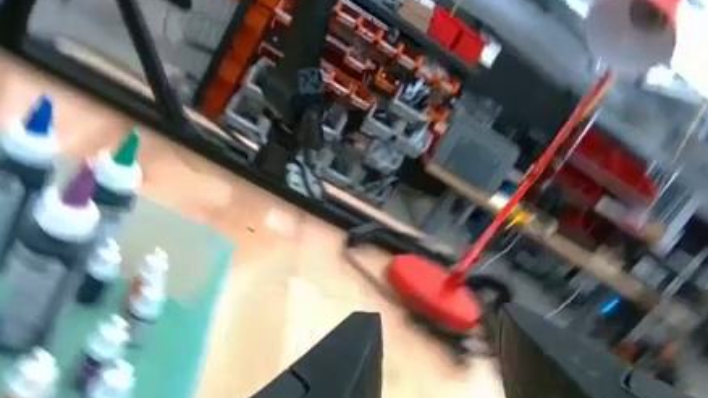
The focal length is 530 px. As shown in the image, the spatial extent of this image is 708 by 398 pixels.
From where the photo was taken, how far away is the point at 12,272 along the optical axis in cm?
29.2

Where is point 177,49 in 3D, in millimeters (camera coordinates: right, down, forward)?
(-877, -741, 2717)

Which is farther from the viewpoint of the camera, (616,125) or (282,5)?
(616,125)

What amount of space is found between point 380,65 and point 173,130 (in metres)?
1.626

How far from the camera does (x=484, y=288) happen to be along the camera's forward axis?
31.63 inches

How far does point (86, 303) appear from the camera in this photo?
37.2 centimetres

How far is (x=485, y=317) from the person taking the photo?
731 mm

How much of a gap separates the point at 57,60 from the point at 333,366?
2.449ft

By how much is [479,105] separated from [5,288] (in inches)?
144.83

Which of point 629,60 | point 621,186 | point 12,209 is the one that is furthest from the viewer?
point 621,186

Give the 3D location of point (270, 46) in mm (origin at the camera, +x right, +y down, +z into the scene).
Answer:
(-370, -687, 2438)

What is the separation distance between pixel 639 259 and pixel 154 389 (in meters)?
4.037

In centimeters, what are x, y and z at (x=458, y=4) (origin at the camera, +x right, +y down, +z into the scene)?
(80.8, -148.8, 404.6)

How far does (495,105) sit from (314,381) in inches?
151.07

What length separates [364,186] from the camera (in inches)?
91.61

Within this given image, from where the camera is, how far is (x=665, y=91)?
13.410 ft

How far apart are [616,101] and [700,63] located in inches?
26.04

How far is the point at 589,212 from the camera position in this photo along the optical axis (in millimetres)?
3655

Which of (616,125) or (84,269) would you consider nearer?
(84,269)

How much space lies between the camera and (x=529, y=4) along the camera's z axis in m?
3.959

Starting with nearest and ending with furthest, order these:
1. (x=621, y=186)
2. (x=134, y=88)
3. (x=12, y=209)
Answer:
1. (x=12, y=209)
2. (x=134, y=88)
3. (x=621, y=186)

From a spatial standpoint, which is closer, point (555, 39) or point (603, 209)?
point (603, 209)

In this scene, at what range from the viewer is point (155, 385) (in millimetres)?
336
